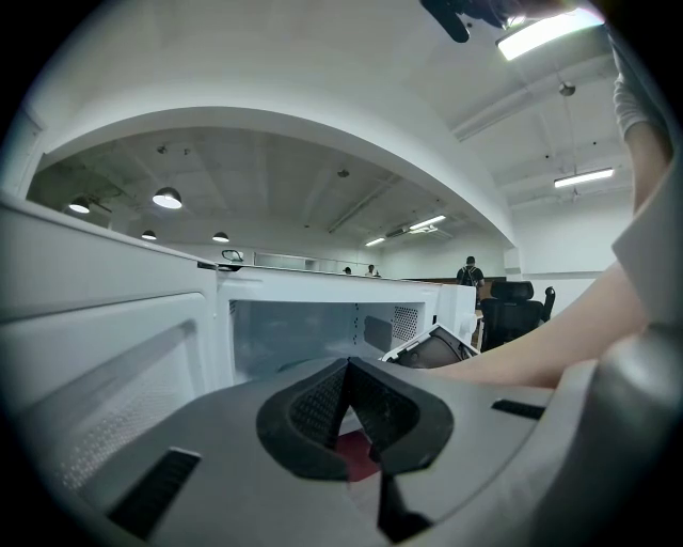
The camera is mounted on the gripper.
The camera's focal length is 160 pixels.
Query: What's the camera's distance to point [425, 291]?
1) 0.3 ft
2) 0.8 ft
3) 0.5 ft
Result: 2)
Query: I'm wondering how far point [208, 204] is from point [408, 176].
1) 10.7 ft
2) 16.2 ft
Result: 2)
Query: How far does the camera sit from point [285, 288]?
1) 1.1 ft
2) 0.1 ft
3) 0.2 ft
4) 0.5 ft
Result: 4)
